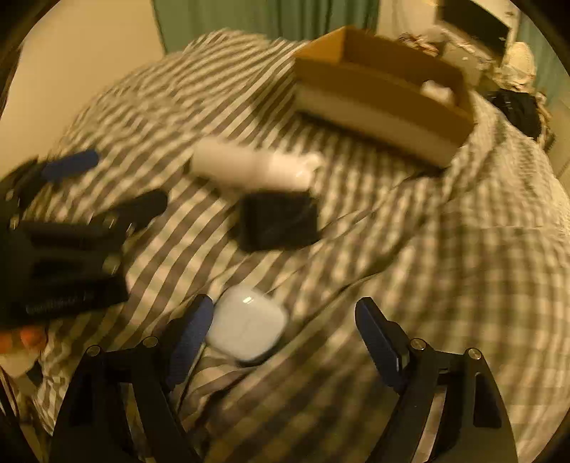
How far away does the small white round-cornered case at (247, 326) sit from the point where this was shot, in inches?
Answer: approximately 5.2 in
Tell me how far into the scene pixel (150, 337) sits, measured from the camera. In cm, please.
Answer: approximately 7.1 cm
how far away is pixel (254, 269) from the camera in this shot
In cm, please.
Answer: approximately 16.4 cm
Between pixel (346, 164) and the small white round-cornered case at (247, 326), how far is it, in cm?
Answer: approximately 20.3 cm
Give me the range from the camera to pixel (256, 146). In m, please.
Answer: approximately 0.232 m
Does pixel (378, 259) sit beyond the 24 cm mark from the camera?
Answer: nope
